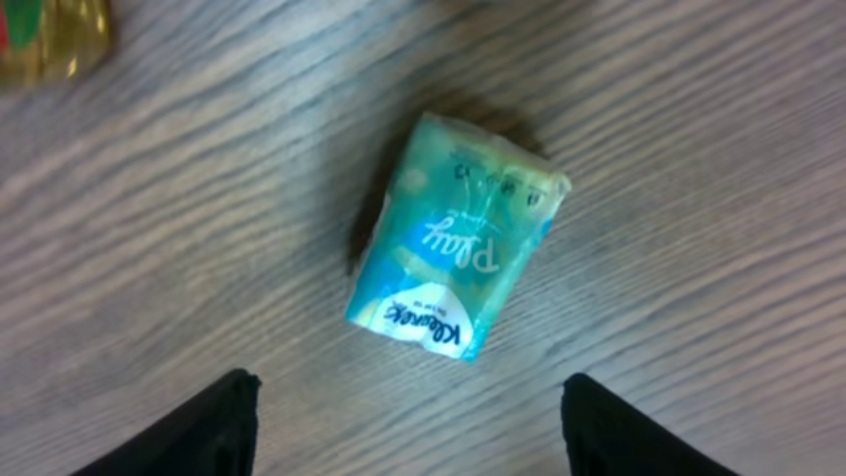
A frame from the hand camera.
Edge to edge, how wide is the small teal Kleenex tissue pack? Maybe 49 mm.
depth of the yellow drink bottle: Its depth is about 131 mm.
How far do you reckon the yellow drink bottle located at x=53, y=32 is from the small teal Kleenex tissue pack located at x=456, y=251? ~142 mm
